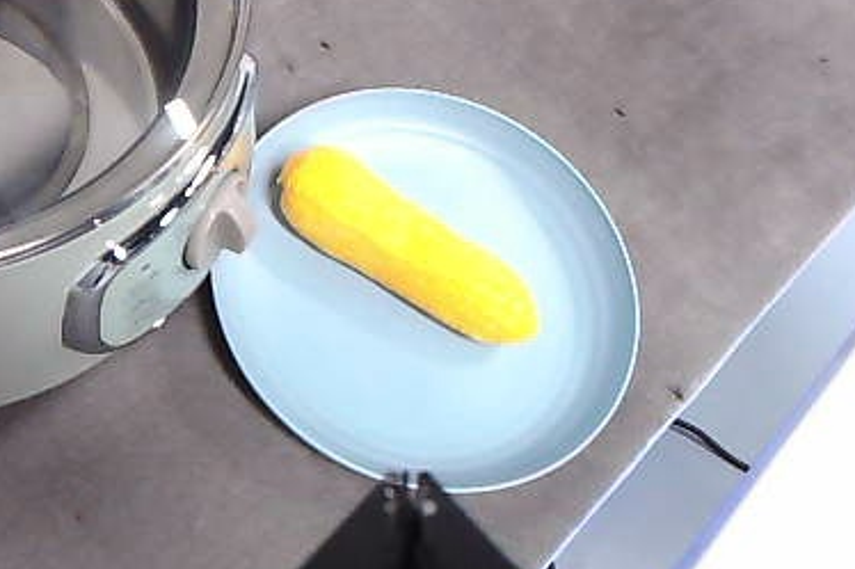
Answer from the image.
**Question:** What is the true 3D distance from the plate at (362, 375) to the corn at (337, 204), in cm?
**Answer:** 7.6cm

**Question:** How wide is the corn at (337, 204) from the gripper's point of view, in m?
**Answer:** 0.040m

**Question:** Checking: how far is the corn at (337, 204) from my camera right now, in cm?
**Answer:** 45.6cm

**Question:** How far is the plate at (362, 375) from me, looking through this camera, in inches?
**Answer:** 17.7in

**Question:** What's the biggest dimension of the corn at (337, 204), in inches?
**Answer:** 5.3in

